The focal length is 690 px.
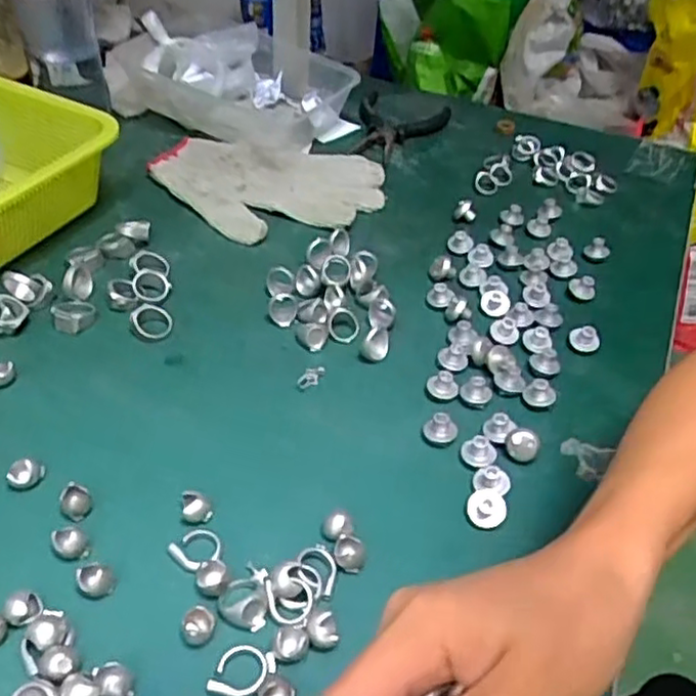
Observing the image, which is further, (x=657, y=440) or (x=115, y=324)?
(x=115, y=324)

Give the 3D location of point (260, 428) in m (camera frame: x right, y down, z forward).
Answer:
(-0.054, 0.049, 0.426)

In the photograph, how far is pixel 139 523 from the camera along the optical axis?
37.4 centimetres

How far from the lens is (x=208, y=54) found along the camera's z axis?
2.446 feet

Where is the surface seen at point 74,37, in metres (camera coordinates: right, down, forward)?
(-0.254, -0.289, 0.651)

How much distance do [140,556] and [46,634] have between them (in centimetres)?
5.6

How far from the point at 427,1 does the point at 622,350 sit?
1436 millimetres

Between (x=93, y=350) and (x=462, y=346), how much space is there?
0.252m

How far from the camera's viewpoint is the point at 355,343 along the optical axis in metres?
0.485

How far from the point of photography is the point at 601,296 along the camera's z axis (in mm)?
532

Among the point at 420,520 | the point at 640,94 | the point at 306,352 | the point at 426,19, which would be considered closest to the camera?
the point at 420,520

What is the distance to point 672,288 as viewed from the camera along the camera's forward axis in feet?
1.786

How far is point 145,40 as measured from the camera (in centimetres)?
76.9

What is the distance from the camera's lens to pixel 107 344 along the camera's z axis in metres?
0.480

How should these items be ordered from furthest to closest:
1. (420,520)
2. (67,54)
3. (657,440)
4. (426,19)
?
(426,19) > (67,54) > (420,520) > (657,440)

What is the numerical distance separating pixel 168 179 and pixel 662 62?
48.25 inches

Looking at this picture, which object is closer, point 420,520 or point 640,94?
point 420,520

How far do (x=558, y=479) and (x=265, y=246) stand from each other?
0.301m

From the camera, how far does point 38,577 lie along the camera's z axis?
1.136 feet

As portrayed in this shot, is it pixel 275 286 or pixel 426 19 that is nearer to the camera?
pixel 275 286

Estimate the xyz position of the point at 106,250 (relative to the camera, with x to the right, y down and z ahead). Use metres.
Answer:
(-0.189, -0.077, 0.549)

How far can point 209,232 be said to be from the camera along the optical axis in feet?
1.913
